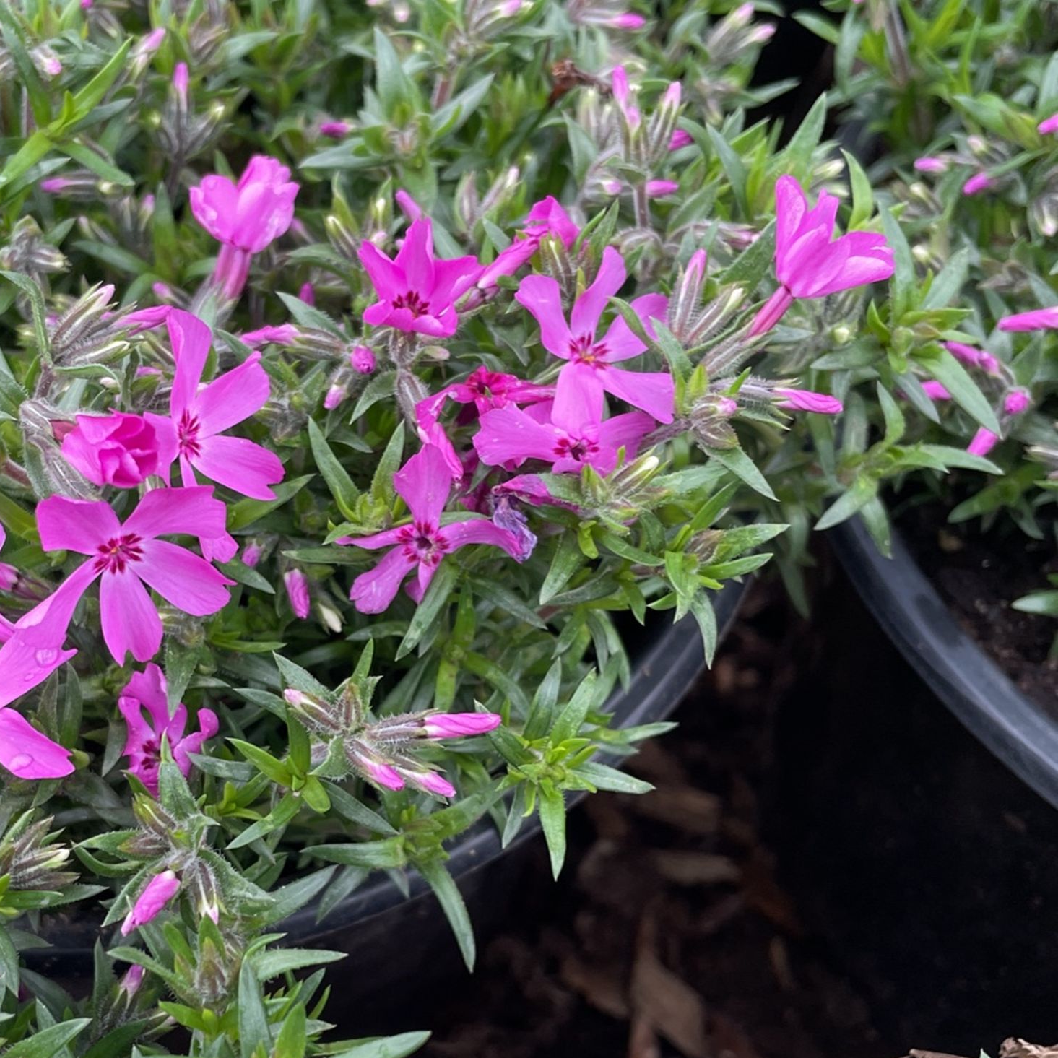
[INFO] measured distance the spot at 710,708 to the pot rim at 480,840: 5.2 in
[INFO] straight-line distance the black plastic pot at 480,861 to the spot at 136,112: 4.1 in
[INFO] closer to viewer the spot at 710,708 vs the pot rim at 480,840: The pot rim at 480,840
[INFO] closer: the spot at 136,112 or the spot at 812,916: The spot at 136,112
